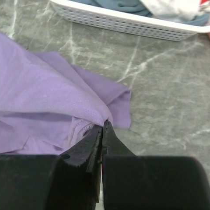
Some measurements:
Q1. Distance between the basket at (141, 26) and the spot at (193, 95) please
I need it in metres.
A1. 0.179 m

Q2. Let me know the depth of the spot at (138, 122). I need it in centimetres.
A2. 33.8 cm

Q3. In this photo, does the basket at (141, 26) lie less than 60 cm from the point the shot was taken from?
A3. Yes

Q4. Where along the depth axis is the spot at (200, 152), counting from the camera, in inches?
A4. 13.6 in

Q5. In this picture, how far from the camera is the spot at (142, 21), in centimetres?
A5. 26.8 cm

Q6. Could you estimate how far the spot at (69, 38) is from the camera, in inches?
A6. 13.4 in

